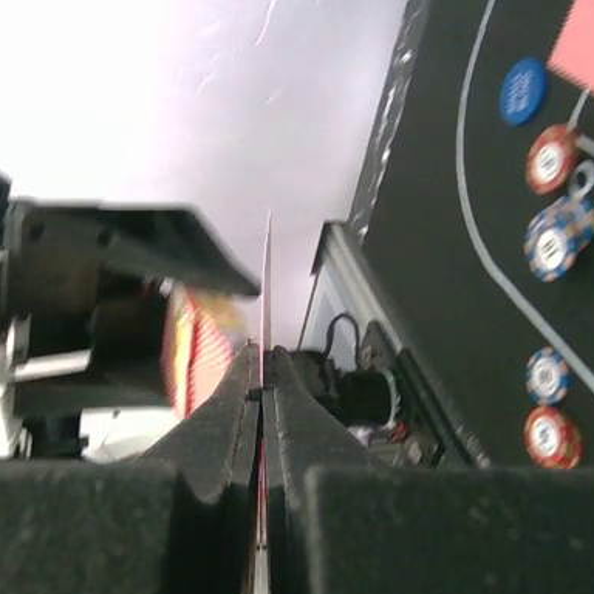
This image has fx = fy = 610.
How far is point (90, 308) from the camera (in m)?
0.32
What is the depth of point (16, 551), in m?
0.03
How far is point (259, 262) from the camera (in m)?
0.91
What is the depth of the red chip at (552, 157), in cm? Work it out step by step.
Actual size ≈ 4.8 cm
Edges: (535, 193), (567, 128)
Size in the image = √((567 − 535)² + (193 − 128)²) = 72 px
Distance from the camera = focal length × actual size / size in the image = 610 × 4.8 / 72 = 40.7 cm
